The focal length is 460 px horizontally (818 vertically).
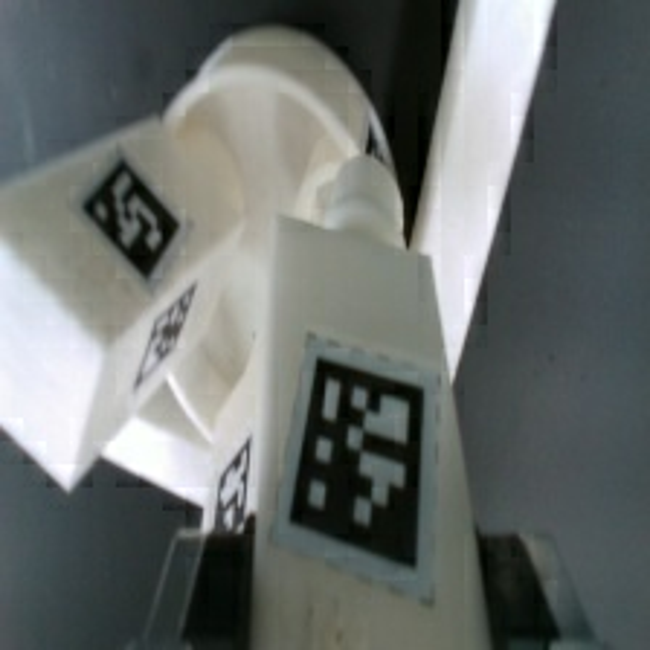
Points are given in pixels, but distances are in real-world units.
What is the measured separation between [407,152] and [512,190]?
0.040m

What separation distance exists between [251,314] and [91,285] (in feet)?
0.310

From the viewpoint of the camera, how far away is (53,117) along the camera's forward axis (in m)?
0.193

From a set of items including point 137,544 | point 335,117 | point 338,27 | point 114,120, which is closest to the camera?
point 335,117

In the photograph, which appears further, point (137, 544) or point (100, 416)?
point (137, 544)

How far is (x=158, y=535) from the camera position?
0.264m

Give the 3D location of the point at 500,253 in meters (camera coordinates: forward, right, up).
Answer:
(0.181, 0.067, 0.015)

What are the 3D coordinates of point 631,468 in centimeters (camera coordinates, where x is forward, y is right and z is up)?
(20.2, 13.3, -3.7)

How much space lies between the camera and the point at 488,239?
14.7 centimetres

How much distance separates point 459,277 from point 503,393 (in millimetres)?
64

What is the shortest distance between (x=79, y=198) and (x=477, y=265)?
11.5 cm

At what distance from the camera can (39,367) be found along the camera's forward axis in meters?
0.104

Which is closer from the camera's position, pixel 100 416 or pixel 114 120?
pixel 100 416

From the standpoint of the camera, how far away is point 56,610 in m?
0.301

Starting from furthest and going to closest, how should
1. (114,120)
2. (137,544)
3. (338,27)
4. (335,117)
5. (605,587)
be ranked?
1. (137,544)
2. (605,587)
3. (114,120)
4. (338,27)
5. (335,117)

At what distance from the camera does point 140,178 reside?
4.80 inches

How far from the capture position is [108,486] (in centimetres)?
25.7

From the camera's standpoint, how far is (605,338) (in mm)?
185

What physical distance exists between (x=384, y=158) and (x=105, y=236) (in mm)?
92

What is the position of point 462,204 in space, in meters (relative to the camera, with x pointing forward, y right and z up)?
(0.144, 0.042, 0.020)

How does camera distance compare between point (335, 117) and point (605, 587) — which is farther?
point (605, 587)

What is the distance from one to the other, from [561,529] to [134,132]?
8.12 inches

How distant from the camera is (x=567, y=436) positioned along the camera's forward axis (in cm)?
20.2
